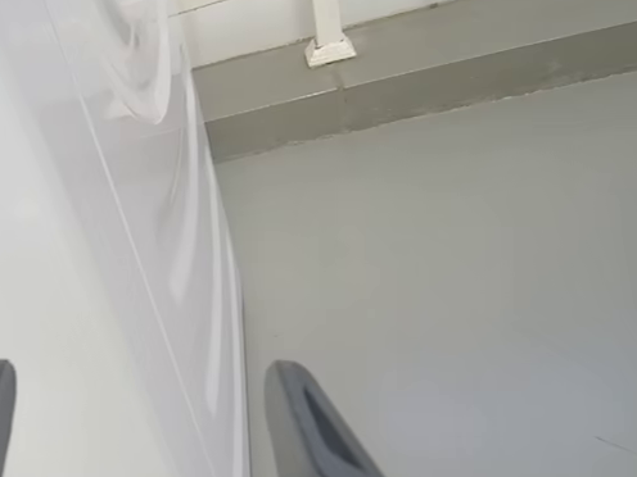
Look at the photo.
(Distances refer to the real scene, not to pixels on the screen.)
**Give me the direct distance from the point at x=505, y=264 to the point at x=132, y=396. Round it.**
22 in.

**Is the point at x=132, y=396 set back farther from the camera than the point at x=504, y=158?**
No.

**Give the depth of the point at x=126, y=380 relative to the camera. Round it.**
9 in.

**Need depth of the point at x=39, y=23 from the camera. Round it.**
7 in.

